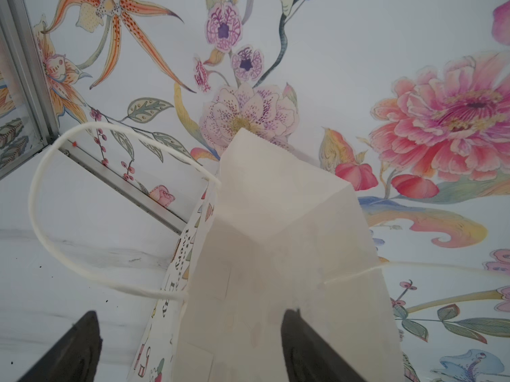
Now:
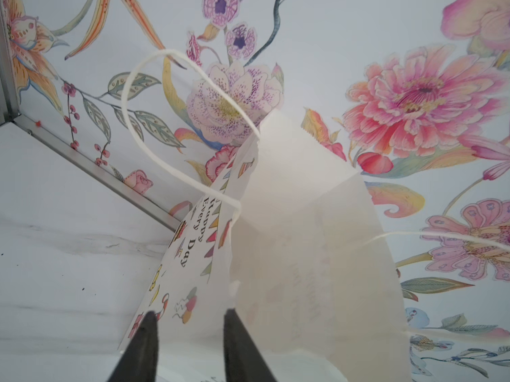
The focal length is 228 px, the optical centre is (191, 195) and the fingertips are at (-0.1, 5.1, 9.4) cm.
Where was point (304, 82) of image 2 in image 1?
[322, 100]
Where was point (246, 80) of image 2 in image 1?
[256, 101]
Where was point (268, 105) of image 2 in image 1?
[282, 125]
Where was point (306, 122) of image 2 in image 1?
[327, 141]
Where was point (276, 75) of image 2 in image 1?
[288, 95]
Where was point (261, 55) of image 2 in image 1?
[269, 75]
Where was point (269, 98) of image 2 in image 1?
[282, 118]
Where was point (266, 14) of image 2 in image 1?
[271, 35]
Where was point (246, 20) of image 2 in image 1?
[251, 42]
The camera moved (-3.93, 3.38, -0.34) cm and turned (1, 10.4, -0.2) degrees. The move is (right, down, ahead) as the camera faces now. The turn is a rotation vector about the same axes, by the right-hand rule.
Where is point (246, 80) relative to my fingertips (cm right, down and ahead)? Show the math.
Same point in image 1: (256, 101)
Lens distortion: small
Without the rotation = (256, 101) rotated by (-1, -10.4, 0.2) degrees = (213, 109)
Shift in x = 213 − 246 = -33 px
Pixels from centre = 213 − 191 = 22 px
Depth = (focal length × move right − pixels from centre × move ahead) ÷ shift = (228 × (-3.93) − 22 × (-0.34)) ÷ (-33) = (-896.04 − (-7.48)) ÷ (-33) = -888.56 ÷ (-33) = 26.9 cm
Right of the camera ≈ 6.4 cm
Down from the camera ≈ -12.6 cm
Offset = (right, down, depth) − fingertips = (6.4, -12.6, 26.9) − (-0.1, 5.1, 9.4) = (6.5, -17.7, 17.5) cm
Would closing now pinch that exact spot? no
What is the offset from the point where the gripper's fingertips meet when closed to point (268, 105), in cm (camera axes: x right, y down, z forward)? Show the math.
Same point in image 1: (282, 125)
Lens distortion: small
Without the rotation = (282, 125) rotated by (-1, -10.4, 0.2) degrees = (237, 133)
Shift in x = 237 − 268 = -31 px
Pixels from centre = 237 − 191 = 46 px
Depth = (focal length × move right − pixels from centre × move ahead) ÷ shift = (228 × (-3.93) − 46 × (-0.34)) ÷ (-31) = (-896.04 − (-15.64)) ÷ (-31) = -880.4 ÷ (-31) = 28.4 cm
Right of the camera ≈ 9.5 cm
Down from the camera ≈ -10.4 cm
Offset = (right, down, depth) − fingertips = (9.5, -10.4, 28.4) − (-0.1, 5.1, 9.4) = (9.6, -15.5, 19.0) cm
Would closing now pinch that exact spot? no
